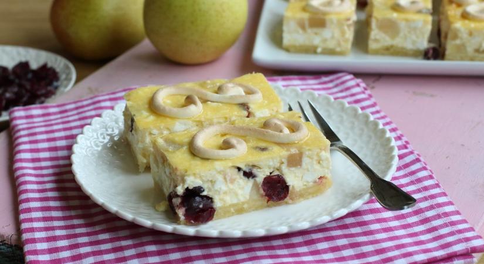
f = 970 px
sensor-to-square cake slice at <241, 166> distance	0.57 meters
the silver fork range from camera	0.58 meters
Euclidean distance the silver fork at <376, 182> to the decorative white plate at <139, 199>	0.14 meters
